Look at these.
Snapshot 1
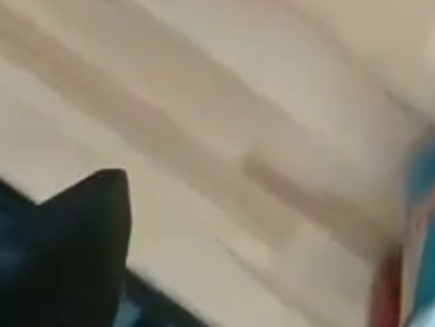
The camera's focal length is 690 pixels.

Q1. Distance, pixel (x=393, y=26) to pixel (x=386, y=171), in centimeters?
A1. 7.8 cm

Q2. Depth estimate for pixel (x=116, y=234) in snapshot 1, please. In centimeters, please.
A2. 10.2 cm

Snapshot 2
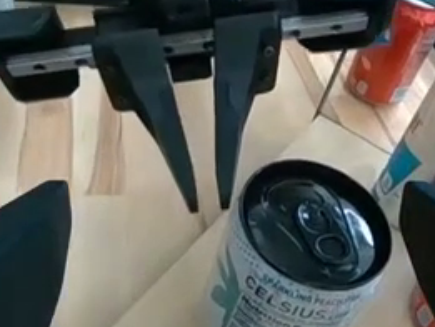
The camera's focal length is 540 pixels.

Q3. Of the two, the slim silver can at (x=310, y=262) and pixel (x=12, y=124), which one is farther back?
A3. pixel (x=12, y=124)

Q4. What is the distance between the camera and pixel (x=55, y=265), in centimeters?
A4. 9.6 cm

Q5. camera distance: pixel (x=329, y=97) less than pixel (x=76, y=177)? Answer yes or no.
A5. no

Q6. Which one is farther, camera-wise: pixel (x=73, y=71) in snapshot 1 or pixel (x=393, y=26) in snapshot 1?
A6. pixel (x=73, y=71) in snapshot 1

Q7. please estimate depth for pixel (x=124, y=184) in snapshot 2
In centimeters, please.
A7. 44.4 cm

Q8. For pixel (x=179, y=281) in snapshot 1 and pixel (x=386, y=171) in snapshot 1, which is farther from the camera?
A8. pixel (x=179, y=281) in snapshot 1

